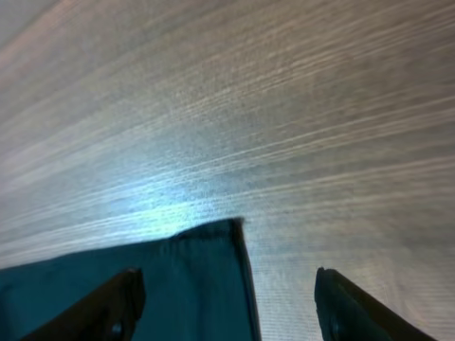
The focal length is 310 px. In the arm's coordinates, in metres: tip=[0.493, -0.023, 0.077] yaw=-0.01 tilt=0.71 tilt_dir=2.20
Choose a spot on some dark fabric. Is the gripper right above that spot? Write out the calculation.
Dark fabric: at (192, 264)
Going straight down, the gripper lands at: (300, 249)
Offset right in the picture ≈ -0.073 m
Offset up in the picture ≈ -0.015 m
Picture right, in the arm's axes = (cos(yaw), sin(yaw)) = (cos(-0.01), sin(-0.01)) = (1.000, -0.010)
Picture up, in the arm's axes = (-sin(yaw), cos(yaw)) = (0.010, 1.000)
Move = offset right · picture right + offset up · picture up = -0.073 · (1.000, -0.010) + (-0.015) · (0.010, 1.000) = (-0.073, -0.014) m
Target = tip + move = (0.493, -0.023) + (-0.073, -0.014) = (0.420, -0.037) m
Distance to move = √((-0.073)² + (-0.014)²) = 0.074 m
Lined up (within 0.02 m)? 0.074 ≥ 0.02, so no
